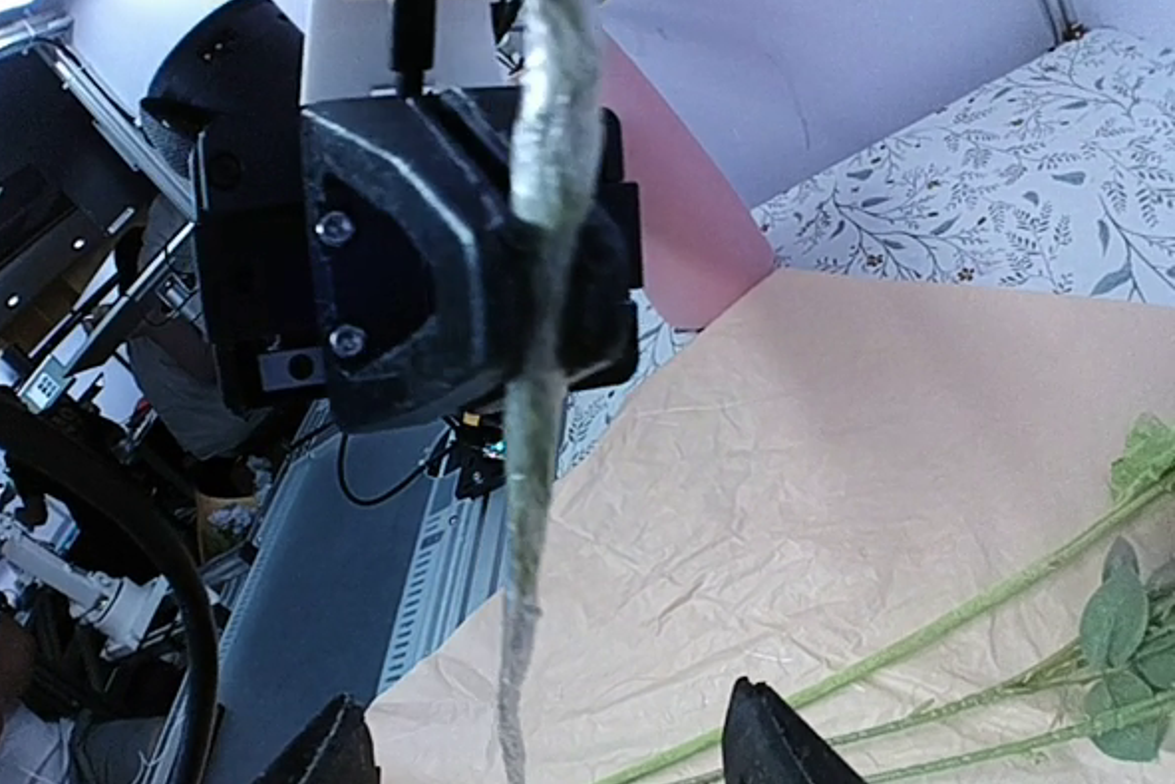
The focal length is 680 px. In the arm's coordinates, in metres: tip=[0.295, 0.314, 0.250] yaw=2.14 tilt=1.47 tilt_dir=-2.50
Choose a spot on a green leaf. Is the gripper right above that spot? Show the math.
Green leaf: at (1106, 615)
Going straight down, the gripper lands: below the picture
Error right in the picture ≈ 0.129 m
Error up in the picture ≈ 0.061 m
Picture right, in the arm's axes = (cos(yaw), sin(yaw)) = (cos(2.14), sin(2.14)) = (-0.539, 0.842)
Picture up, in the arm's axes = (-sin(yaw), cos(yaw)) = (-0.842, -0.539)
Move = error right × picture right + error up × picture up = 0.129 × (-0.539, 0.842) + 0.061 × (-0.842, -0.539) = (-0.121, 0.076) m
New position = tip + move = (0.295, 0.314) + (-0.121, 0.076) = (0.174, 0.390) m
Distance to move = √((-0.121)² + 0.076²) = 0.143 m
Lined up (within 0.02 m)? 0.143 ≥ 0.02, so no
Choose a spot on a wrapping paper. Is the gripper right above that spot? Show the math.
Wrapping paper: at (859, 450)
Going straight down, the gripper lands: below the picture
Error right in the picture ≈ 0.071 m
Error up in the picture ≈ 0.242 m
Picture right, in the arm's axes = (cos(yaw), sin(yaw)) = (cos(2.14), sin(2.14)) = (-0.539, 0.842)
Picture up, in the arm's axes = (-sin(yaw), cos(yaw)) = (-0.842, -0.539)
Move = error right × picture right + error up × picture up = 0.071 × (-0.539, 0.842) + 0.242 × (-0.842, -0.539) = (-0.242, -0.071) m
New position = tip + move = (0.295, 0.314) + (-0.242, -0.071) = (0.053, 0.243) m
Distance to move = √((-0.242)² + (-0.071)²) = 0.252 m
Lined up (within 0.02 m)? 0.252 ≥ 0.02, so no
